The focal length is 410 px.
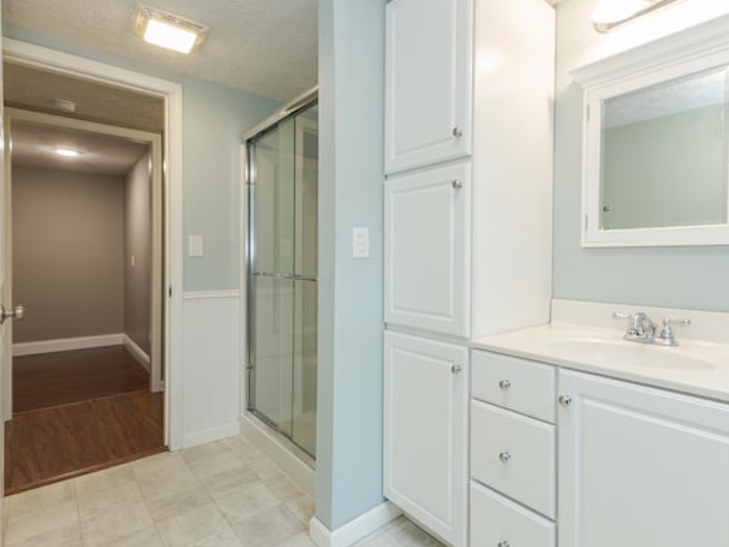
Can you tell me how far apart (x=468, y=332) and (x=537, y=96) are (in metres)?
0.99

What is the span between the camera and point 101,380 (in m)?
3.91

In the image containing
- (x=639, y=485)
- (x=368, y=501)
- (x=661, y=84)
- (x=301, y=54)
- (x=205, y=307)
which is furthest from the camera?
(x=205, y=307)

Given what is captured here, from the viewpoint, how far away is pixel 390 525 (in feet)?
5.62

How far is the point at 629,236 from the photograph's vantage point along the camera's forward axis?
1.41m

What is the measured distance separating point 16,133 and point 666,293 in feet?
15.5

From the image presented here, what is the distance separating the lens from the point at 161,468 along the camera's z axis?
2.29 m

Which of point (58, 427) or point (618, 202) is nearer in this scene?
point (618, 202)

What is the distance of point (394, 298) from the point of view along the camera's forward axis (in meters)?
1.63

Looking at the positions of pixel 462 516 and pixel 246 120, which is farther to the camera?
pixel 246 120

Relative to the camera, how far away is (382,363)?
5.58ft

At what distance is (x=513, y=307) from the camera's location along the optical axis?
4.94ft

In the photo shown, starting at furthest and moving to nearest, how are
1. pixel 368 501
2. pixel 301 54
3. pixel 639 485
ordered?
pixel 301 54, pixel 368 501, pixel 639 485

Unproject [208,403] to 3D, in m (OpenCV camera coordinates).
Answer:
(-0.95, 0.80, 2.62)

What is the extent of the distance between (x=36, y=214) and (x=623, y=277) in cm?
584

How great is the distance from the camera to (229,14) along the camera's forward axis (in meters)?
1.81

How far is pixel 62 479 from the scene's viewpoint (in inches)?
86.4

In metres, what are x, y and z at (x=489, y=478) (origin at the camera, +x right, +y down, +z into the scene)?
(0.41, 0.66, 1.31)

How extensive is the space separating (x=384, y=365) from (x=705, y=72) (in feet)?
5.01

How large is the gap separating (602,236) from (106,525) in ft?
7.68

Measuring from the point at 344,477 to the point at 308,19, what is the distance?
195 centimetres

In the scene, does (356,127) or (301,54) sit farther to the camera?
(301,54)

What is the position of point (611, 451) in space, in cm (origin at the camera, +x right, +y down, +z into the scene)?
(63, 46, 100)
